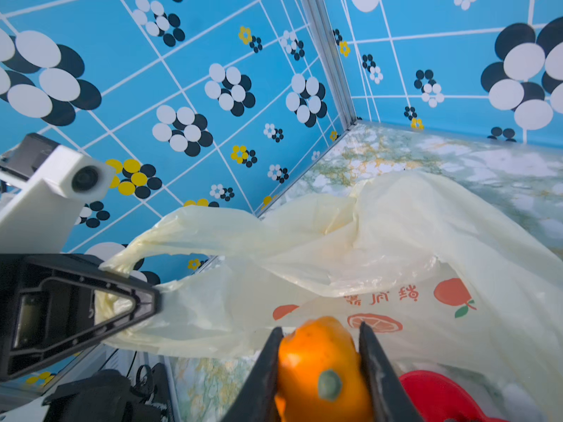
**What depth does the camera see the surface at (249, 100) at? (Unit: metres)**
0.610 metres

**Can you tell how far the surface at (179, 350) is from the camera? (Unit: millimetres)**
205 millimetres

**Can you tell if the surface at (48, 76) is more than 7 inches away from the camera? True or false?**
true

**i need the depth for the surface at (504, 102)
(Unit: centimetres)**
38.6 centimetres

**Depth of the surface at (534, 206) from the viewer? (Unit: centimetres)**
30.3 centimetres

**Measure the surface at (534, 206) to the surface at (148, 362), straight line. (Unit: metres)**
0.726 metres

